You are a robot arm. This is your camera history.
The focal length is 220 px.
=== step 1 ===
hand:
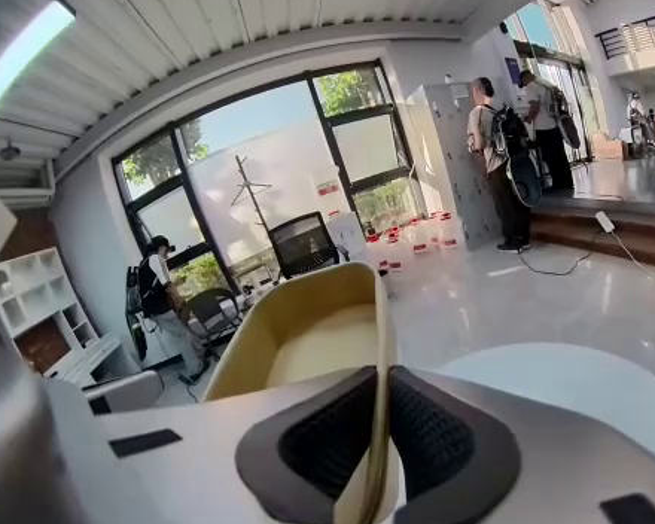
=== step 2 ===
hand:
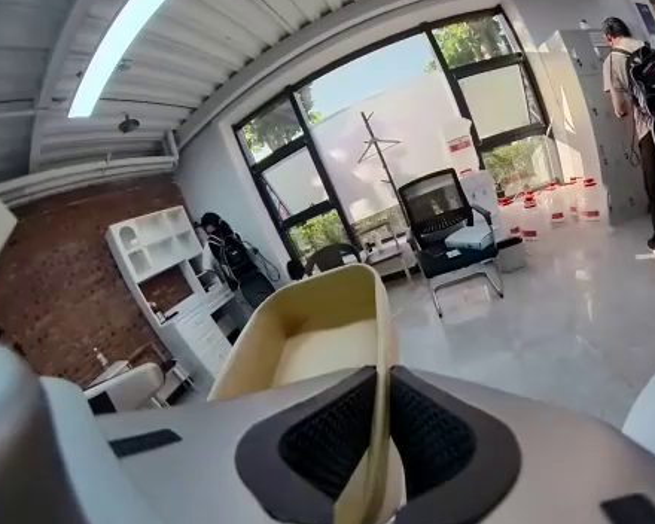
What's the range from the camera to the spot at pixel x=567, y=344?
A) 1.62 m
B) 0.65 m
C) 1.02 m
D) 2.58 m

B) 0.65 m

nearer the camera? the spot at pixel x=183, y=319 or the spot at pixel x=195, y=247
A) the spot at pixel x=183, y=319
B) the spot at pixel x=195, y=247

A) the spot at pixel x=183, y=319

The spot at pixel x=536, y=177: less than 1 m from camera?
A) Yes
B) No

B) No

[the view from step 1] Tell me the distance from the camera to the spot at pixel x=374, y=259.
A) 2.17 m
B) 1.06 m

A) 2.17 m

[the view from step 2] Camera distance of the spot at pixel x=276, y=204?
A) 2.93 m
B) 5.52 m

A) 2.93 m

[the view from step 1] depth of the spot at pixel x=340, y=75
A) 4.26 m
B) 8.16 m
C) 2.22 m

C) 2.22 m

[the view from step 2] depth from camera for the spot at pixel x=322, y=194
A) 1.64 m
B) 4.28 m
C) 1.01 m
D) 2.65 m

D) 2.65 m

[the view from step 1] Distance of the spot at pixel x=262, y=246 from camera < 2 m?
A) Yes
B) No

B) No

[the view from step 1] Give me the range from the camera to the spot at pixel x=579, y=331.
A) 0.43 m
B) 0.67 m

B) 0.67 m

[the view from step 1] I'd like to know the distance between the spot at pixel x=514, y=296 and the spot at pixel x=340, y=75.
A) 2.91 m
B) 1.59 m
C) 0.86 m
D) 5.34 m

A) 2.91 m

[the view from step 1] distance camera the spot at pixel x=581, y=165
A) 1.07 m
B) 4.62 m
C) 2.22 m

C) 2.22 m

